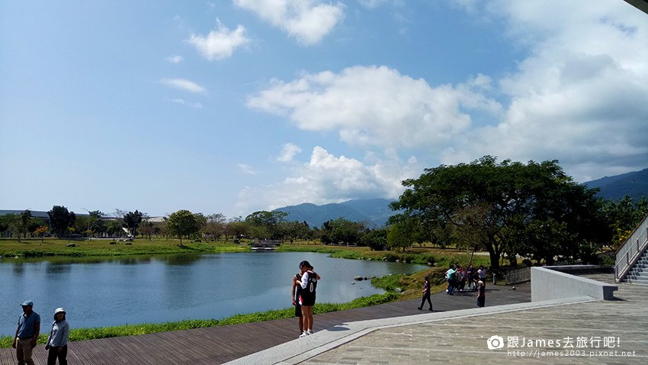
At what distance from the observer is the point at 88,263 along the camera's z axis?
51469 millimetres

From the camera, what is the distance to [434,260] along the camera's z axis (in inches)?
2201

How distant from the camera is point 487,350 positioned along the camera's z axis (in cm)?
829

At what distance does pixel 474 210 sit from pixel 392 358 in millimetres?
22318

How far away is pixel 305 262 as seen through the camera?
30.1ft

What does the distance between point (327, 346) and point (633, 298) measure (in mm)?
12637

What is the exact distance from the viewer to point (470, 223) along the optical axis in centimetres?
2878

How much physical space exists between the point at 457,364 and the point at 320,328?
5183 mm

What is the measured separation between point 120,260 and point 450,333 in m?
58.0

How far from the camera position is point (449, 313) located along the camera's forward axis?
12227 mm

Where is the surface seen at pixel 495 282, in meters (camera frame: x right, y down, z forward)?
(9.81, 5.68, 23.80)

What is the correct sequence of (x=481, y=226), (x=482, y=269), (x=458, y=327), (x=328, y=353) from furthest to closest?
(x=481, y=226) > (x=482, y=269) > (x=458, y=327) > (x=328, y=353)

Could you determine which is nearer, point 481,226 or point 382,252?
point 481,226

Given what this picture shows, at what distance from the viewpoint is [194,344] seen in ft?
34.6

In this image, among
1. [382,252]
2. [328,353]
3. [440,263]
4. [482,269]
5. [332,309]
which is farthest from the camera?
[382,252]

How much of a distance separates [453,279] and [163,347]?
45.1 ft

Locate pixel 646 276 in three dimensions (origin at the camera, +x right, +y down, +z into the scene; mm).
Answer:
(14134, 4131, 18297)

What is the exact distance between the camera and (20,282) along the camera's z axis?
3384cm

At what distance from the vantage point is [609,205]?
157 feet

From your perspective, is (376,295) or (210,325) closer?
(210,325)

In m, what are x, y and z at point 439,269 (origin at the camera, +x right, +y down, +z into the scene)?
(8.68, 6.56, 31.34)

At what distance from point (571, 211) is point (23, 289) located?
1588 inches

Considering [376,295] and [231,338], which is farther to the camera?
[376,295]
